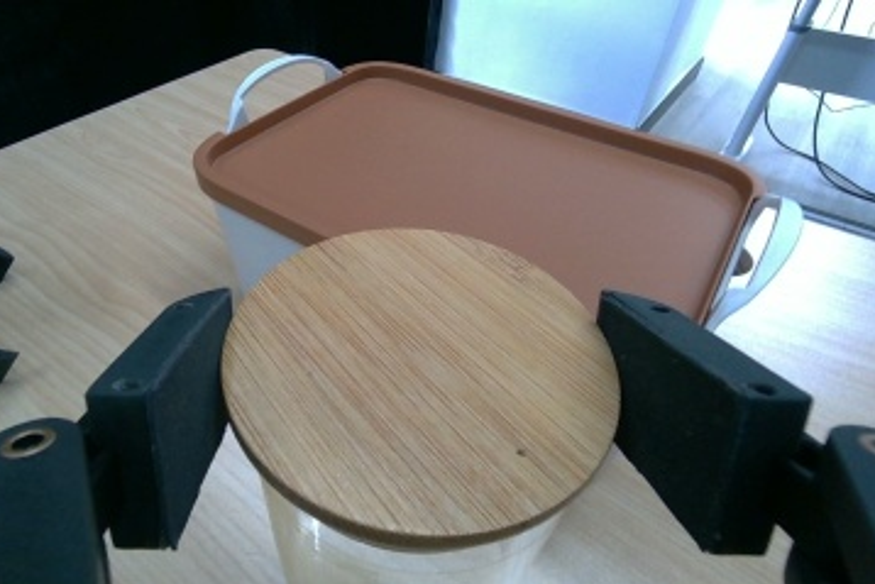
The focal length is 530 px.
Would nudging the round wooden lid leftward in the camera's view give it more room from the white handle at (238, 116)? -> no
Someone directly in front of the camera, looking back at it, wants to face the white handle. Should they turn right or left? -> right
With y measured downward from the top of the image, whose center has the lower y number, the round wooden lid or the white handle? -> the white handle
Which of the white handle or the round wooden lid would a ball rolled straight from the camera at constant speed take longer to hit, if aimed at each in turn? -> the white handle
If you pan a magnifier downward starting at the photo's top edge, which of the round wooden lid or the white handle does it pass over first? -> the white handle
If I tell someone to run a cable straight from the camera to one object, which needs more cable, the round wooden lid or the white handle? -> the white handle
